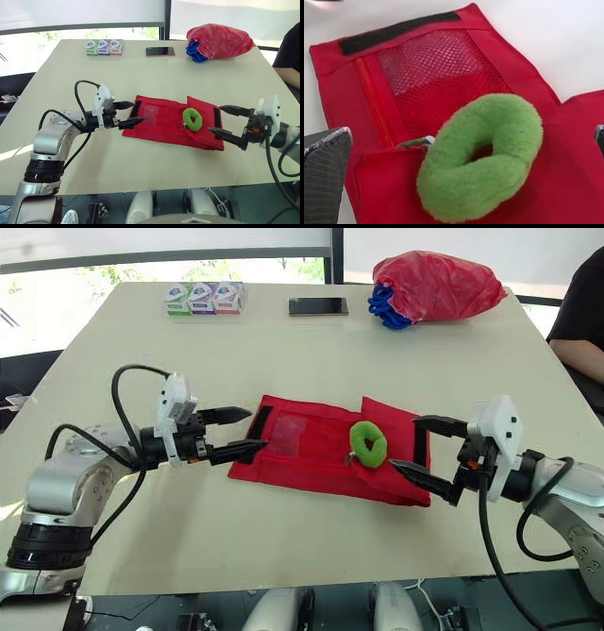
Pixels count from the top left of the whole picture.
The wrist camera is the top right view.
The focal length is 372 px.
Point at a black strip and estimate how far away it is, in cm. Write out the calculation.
Position in the image: (400, 30)
Edge pixels: (341, 48), (459, 15)
Span in pixels = sqrt((459 - 341)^2 + (48 - 15)^2) = 123 px
Actual span: about 12.4 cm
Depth = focal length * actual span / span in pixels = 372 * 12.4 / 123 = 37.5 cm
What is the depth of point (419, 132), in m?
0.273
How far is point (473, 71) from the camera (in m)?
0.313
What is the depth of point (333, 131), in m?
0.096
